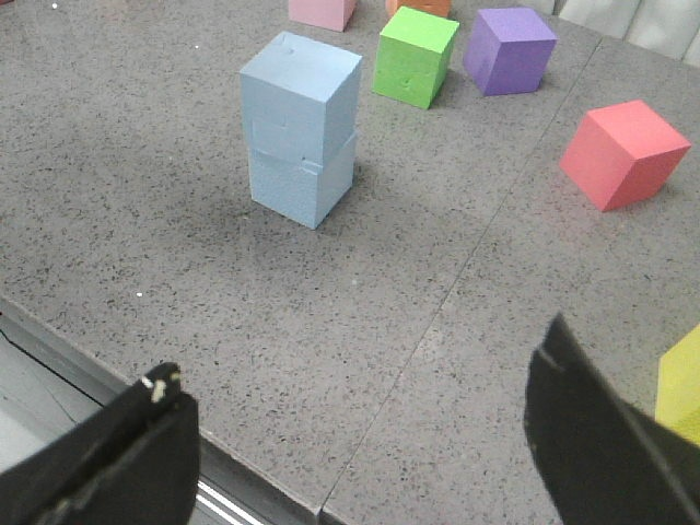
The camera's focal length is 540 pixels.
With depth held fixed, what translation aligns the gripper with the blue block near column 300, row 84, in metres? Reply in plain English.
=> About 0.034 metres to the left and 0.049 metres up.
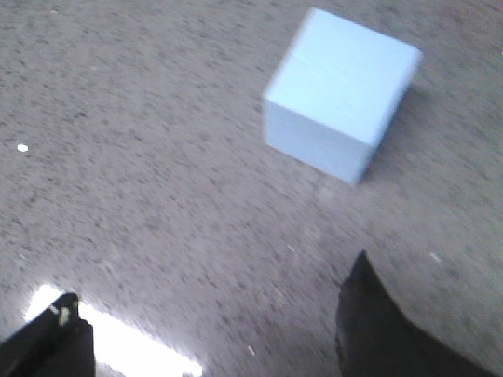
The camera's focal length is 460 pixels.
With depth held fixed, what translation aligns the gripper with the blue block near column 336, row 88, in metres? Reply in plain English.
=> About 0.067 metres to the right and 0.039 metres up.
